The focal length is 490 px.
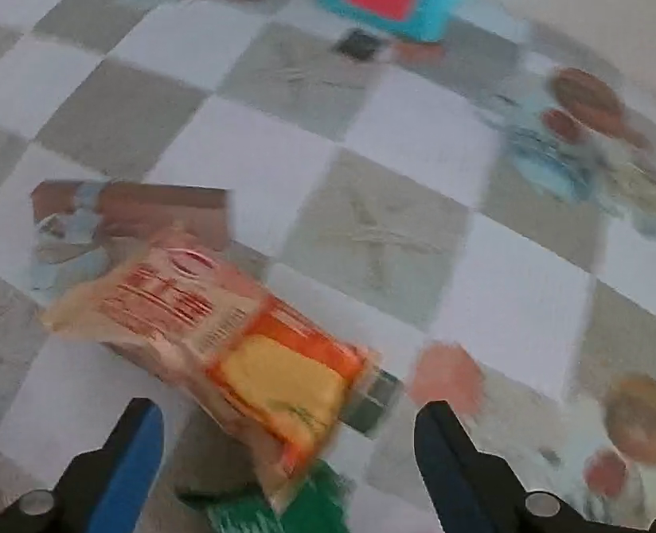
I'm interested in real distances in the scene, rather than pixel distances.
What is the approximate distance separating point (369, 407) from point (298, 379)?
0.151 ft

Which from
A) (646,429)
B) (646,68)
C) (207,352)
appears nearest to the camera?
(207,352)

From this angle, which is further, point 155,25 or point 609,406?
point 155,25

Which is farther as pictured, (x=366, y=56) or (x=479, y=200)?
(x=366, y=56)

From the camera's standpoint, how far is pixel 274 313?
0.153 m

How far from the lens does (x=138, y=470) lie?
92mm

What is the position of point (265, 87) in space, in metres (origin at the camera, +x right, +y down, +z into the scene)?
(-0.029, -0.086, 0.222)

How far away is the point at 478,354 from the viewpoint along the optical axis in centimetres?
18.8

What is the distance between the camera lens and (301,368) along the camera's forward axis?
0.144 meters

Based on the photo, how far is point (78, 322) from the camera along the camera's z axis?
14.0cm

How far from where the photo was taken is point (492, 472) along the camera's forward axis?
86 mm

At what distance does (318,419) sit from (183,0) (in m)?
0.235

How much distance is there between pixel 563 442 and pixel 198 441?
14.7 centimetres

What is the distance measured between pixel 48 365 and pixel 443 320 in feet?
0.519

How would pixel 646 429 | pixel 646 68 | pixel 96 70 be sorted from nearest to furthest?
pixel 646 429
pixel 96 70
pixel 646 68

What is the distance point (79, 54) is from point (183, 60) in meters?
0.061

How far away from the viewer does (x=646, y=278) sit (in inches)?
8.28

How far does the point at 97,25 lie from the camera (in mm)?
229

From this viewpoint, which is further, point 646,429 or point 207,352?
point 646,429

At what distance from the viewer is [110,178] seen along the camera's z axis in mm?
198

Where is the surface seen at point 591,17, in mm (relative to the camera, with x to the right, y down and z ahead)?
(165, -151, 240)

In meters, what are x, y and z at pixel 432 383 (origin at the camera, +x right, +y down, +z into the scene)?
(0.041, 0.045, 0.182)

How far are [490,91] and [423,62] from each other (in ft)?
0.127
